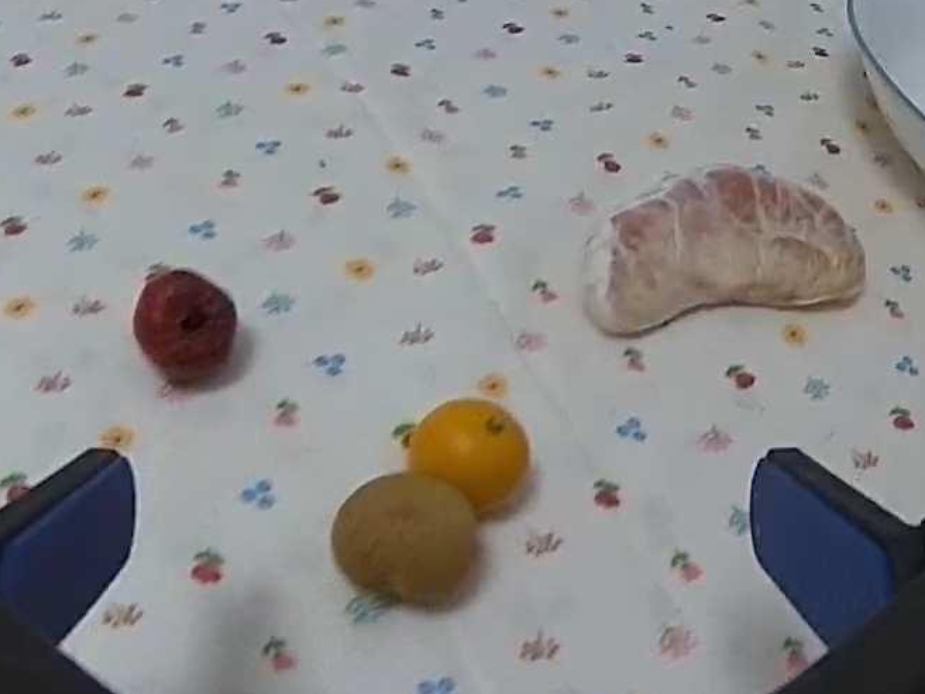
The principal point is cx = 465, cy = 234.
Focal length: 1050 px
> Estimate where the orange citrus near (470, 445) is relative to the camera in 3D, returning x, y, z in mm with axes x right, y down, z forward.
5, 47, 211
